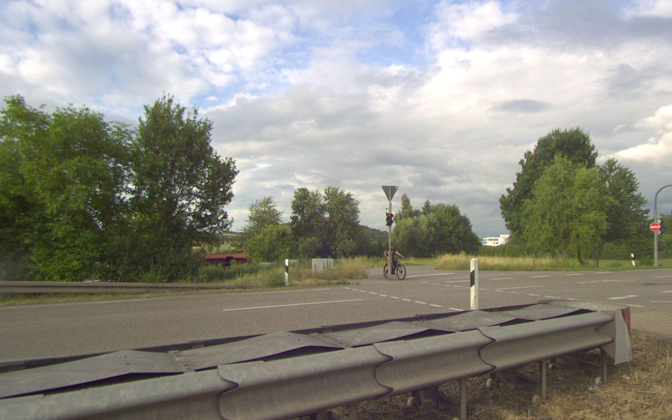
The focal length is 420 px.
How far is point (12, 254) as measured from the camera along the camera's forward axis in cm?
1436

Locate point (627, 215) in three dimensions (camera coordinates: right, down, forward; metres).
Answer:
(24.30, 0.48, 35.08)

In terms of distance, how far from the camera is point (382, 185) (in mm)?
20329

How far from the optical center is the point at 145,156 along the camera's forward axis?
1471 centimetres

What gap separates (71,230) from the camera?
593 inches

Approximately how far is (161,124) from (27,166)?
14.3 ft

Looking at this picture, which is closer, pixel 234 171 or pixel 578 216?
pixel 234 171

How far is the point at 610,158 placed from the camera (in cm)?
3713

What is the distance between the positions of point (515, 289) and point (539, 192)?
74.8 feet

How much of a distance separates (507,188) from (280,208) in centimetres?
4270

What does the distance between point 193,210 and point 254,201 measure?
57981mm

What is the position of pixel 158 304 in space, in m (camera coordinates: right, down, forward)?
(-4.43, 2.26, 10.34)

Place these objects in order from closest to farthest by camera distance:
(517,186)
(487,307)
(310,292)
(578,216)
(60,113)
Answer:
(487,307)
(310,292)
(60,113)
(578,216)
(517,186)

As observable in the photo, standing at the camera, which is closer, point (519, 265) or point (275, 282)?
point (275, 282)

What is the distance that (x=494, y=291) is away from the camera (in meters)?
12.7

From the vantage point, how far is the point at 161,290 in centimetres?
1317

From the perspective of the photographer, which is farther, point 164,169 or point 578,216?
point 578,216

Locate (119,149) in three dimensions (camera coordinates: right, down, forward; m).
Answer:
(-7.51, -2.02, 14.64)

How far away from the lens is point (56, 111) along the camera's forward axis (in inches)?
583

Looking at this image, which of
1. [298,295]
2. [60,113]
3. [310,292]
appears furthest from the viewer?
[60,113]

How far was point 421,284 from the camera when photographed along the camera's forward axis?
49.9ft

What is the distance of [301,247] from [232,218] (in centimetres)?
2204

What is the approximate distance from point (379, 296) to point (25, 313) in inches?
331
